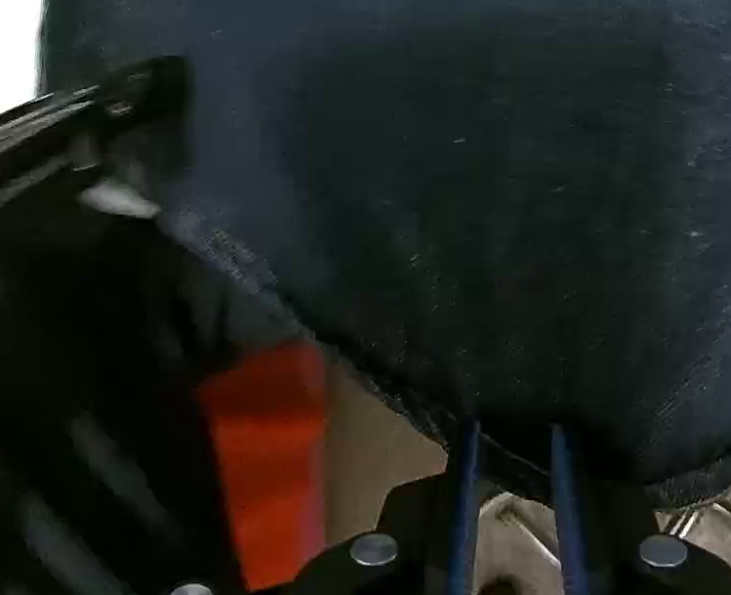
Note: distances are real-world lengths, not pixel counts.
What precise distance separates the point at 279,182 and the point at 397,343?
0.056 metres

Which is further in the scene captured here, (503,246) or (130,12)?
(130,12)

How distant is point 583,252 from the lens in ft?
0.377

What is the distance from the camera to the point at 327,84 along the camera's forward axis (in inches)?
5.86

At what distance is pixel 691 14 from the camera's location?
0.094 metres

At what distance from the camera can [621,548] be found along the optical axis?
7.5 centimetres

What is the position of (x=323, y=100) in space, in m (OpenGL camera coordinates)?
(-0.012, 0.051, -0.150)

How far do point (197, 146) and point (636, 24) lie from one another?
0.132 m

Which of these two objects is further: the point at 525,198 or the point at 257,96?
the point at 257,96

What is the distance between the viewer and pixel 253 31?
161 mm

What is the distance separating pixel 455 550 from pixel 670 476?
0.057m

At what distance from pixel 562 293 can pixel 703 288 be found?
29 mm

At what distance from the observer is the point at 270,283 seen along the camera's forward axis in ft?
0.544

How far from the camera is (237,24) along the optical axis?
164mm

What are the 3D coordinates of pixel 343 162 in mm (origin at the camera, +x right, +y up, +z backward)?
(-6, 34, -149)

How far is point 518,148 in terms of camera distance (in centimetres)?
12.1

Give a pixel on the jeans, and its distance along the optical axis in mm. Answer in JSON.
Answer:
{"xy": [510, 41], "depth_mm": 119}
